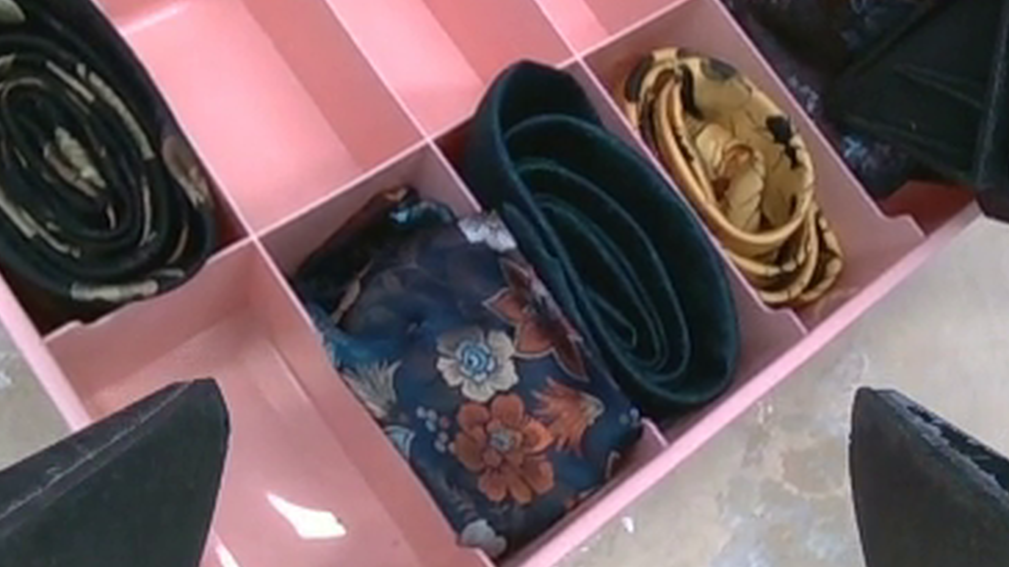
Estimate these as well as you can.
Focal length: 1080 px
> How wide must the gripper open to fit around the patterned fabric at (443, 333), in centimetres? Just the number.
6
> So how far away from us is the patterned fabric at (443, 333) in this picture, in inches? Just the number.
12
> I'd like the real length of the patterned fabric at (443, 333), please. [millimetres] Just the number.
110
